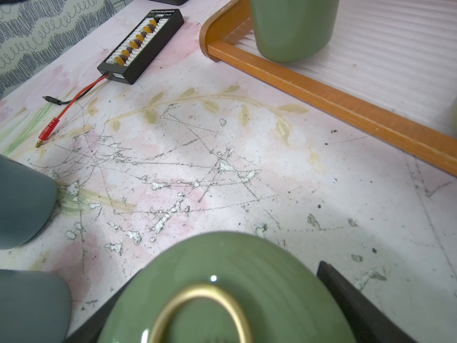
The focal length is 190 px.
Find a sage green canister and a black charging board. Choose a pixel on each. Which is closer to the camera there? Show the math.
Sage green canister: at (8, 193), depth ≈ 17.1 cm
Black charging board: at (126, 74), depth ≈ 26.5 cm
Depths: 17.1 < 26.5
Closer to the camera: sage green canister
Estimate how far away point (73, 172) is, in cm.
22.6
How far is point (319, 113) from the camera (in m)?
0.175
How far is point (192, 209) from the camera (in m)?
0.164
